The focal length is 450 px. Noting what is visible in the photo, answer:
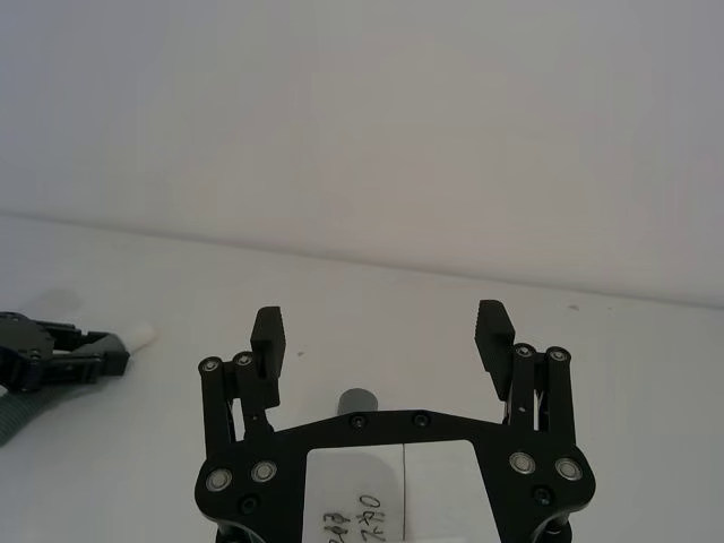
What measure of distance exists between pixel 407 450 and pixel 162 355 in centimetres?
29.6

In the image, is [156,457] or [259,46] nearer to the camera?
[156,457]

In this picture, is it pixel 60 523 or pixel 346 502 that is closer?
pixel 346 502

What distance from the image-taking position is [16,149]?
502 millimetres

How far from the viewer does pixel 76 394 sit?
1.030ft

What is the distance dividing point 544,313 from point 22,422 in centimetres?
42.2

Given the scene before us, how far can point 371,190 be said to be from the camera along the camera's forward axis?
0.455 metres

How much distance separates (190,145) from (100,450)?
1.011 feet

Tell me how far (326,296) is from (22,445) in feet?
0.814

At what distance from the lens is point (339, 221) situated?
47.9 cm

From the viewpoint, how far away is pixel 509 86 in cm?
38.1

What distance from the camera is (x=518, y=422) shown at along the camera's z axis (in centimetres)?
12.6

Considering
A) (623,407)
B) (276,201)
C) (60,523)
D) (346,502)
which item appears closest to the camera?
(346,502)

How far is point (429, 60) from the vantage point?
380 mm

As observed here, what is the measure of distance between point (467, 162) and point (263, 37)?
0.218 m

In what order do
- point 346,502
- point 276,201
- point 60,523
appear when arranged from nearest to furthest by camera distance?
point 346,502, point 60,523, point 276,201

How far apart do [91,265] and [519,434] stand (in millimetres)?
471

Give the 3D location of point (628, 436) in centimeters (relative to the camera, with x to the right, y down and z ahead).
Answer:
(18.4, 11.5, 30.7)

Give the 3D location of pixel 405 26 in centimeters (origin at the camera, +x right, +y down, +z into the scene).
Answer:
(3.5, -20.5, 36.9)

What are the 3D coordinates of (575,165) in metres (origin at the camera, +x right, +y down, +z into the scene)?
(0.194, -0.097, 0.407)

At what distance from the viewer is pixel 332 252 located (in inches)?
19.64

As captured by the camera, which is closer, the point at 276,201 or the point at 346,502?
the point at 346,502

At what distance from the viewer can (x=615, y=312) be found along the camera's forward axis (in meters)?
0.431
